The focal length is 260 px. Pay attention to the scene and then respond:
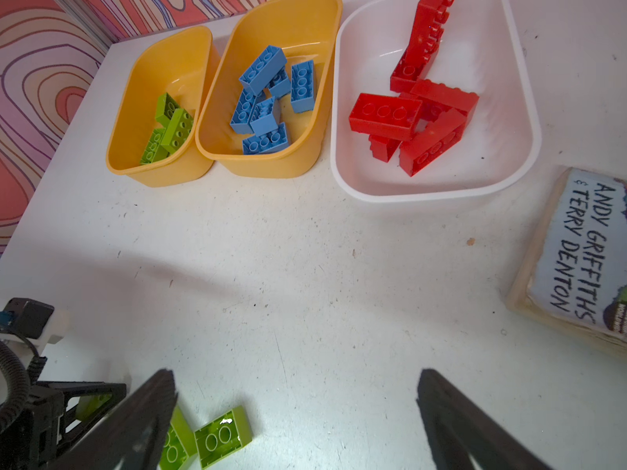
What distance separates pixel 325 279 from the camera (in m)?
0.290

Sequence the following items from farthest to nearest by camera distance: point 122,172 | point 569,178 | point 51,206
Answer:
point 51,206, point 122,172, point 569,178

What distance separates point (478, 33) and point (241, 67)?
306 mm

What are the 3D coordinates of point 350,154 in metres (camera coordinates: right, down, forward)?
(0.041, -0.086, 0.304)

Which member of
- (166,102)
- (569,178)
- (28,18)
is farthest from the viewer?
(28,18)

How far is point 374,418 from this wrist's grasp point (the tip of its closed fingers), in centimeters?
18.8

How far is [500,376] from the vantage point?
0.228 m

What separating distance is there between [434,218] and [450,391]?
22.1 cm

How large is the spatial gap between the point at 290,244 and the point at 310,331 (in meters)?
0.096

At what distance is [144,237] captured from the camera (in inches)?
15.09

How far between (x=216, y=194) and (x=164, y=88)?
0.265 metres

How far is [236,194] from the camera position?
1.184 ft

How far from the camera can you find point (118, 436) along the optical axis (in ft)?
0.206

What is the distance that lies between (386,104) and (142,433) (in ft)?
0.956

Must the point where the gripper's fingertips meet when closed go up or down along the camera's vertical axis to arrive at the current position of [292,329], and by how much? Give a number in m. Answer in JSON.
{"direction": "down", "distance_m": 0.045}

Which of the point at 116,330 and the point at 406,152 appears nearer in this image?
the point at 406,152

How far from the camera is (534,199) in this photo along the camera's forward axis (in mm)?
262

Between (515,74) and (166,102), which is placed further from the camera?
(166,102)

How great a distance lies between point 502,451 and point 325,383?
0.217 meters

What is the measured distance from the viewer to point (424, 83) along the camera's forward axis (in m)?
0.294

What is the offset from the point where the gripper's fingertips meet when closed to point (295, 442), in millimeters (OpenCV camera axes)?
(-9, 133, 155)

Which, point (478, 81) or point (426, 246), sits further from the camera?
point (478, 81)

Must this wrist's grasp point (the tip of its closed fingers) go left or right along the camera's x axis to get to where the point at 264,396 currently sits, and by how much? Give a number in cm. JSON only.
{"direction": "left", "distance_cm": 4.3}

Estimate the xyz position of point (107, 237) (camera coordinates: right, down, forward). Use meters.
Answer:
(-0.340, 0.004, 0.408)

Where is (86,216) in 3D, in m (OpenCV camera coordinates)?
(-0.405, -0.031, 0.439)

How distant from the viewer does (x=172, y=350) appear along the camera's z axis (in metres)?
0.312

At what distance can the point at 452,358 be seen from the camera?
239mm
